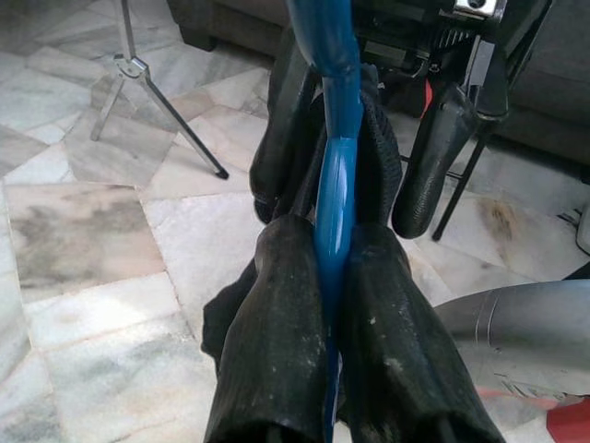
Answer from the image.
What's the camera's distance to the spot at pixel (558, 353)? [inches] About 11.8in
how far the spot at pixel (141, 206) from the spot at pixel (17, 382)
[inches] About 18.9in
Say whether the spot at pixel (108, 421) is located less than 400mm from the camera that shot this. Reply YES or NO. NO
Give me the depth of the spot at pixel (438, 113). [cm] About 13.6cm
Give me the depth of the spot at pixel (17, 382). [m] About 0.749m
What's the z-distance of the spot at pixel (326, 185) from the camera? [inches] About 3.3in
